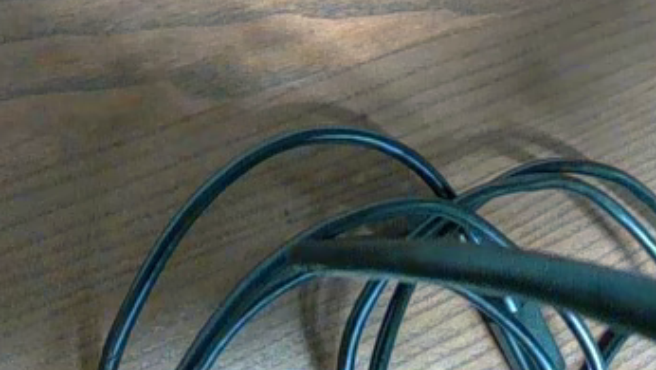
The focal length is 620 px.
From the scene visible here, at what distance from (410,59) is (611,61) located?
81 mm

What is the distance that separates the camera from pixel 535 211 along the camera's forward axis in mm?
201

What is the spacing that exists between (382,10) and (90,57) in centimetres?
8.8

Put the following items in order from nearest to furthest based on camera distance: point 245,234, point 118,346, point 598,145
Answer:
point 118,346 → point 245,234 → point 598,145

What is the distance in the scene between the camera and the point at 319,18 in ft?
0.627

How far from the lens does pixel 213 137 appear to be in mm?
174

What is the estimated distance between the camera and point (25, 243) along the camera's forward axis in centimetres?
15.4

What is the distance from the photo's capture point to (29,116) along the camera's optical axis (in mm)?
161

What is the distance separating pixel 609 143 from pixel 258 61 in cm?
12.6

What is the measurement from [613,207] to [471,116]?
0.189 ft

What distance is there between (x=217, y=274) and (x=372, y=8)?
0.314 feet

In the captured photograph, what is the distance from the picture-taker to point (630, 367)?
0.200 meters

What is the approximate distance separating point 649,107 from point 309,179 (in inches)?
5.28

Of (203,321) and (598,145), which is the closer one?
(203,321)

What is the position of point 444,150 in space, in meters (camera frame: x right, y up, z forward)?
(0.037, 0.011, 0.194)

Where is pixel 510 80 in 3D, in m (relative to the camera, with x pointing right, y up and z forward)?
(0.062, 0.035, 0.208)

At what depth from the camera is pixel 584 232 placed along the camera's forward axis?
20.5 cm

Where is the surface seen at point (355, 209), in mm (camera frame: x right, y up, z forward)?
(8, -7, 181)

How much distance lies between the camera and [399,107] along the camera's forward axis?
0.193 meters

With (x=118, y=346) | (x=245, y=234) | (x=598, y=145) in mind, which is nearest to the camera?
(x=118, y=346)

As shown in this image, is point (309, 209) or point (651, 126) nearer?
point (309, 209)

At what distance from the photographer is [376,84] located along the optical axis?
0.192m

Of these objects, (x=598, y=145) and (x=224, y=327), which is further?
(x=598, y=145)
